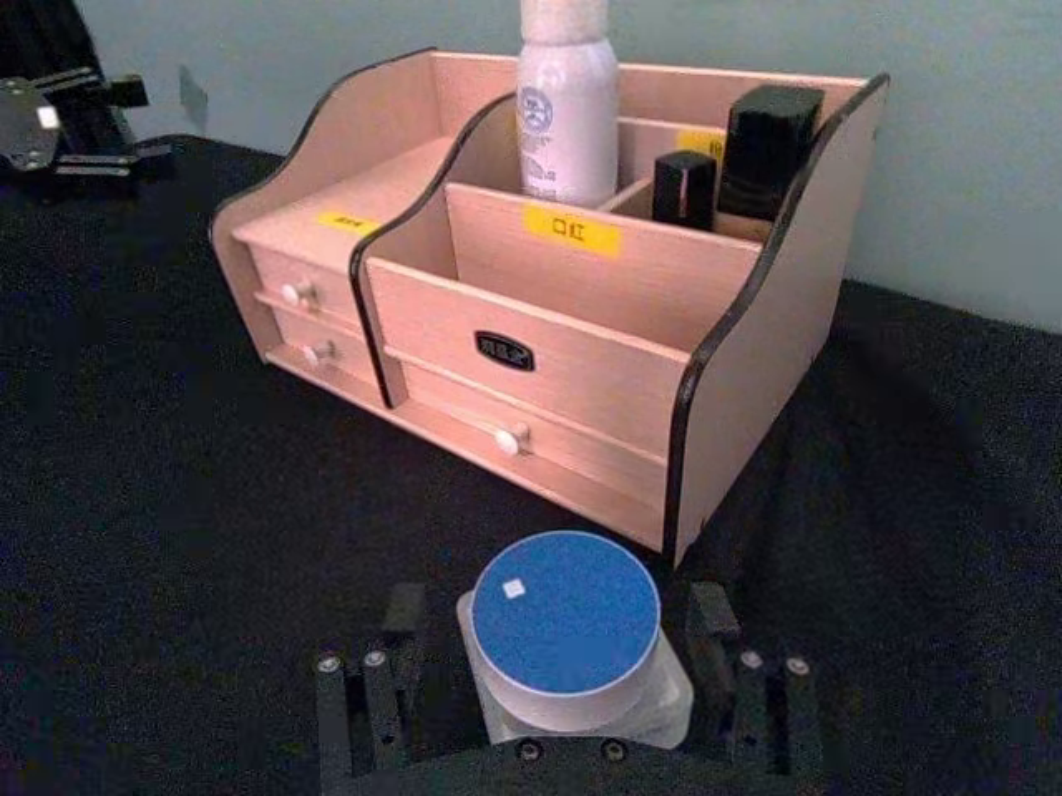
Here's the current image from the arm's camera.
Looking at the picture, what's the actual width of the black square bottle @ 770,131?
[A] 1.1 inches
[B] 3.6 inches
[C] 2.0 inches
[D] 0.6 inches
A
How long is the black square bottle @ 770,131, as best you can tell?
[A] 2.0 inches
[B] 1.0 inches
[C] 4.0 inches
A
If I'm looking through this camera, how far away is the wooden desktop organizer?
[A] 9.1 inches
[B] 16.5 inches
A
